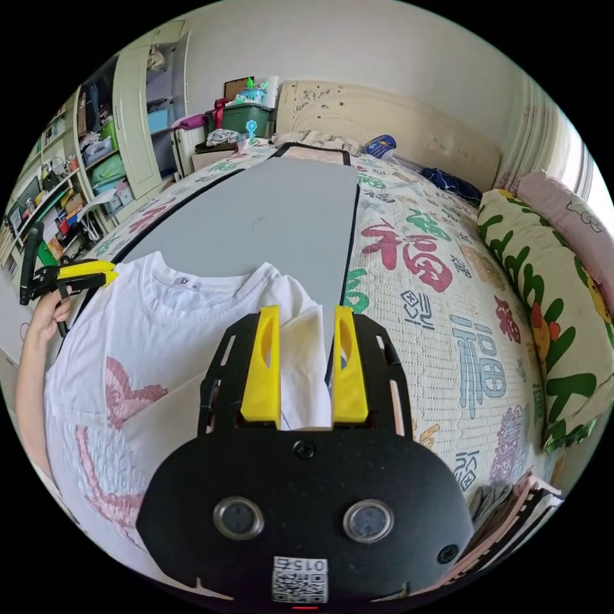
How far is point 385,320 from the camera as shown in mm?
308

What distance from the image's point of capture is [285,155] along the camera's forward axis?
104.9cm

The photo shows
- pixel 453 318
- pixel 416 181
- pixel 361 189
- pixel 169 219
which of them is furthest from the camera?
pixel 416 181

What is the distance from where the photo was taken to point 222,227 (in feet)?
1.397

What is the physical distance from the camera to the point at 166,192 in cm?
60.2

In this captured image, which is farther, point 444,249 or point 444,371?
point 444,249

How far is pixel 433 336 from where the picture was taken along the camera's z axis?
298 mm

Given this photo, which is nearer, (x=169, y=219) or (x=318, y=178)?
(x=169, y=219)

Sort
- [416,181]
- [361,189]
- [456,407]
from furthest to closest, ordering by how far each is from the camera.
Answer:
1. [416,181]
2. [361,189]
3. [456,407]

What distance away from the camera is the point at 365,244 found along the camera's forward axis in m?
0.425

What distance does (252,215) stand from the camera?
0.467 metres

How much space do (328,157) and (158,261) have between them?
55.16 inches

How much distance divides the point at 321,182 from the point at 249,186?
1.007 ft

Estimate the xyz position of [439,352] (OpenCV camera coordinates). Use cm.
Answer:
(25.5, 7.6, 28.2)

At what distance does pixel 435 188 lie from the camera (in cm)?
103.6

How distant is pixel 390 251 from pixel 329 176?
61.3cm

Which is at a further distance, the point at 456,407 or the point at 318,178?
the point at 318,178

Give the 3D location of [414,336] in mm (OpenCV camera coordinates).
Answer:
(200, 45, 296)

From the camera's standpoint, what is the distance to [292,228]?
1.434 feet

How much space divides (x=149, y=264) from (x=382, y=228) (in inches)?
23.79

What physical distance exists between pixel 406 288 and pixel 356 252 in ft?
0.468

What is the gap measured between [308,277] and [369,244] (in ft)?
0.685

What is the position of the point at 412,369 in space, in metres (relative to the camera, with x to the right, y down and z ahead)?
(0.180, 0.097, 0.262)
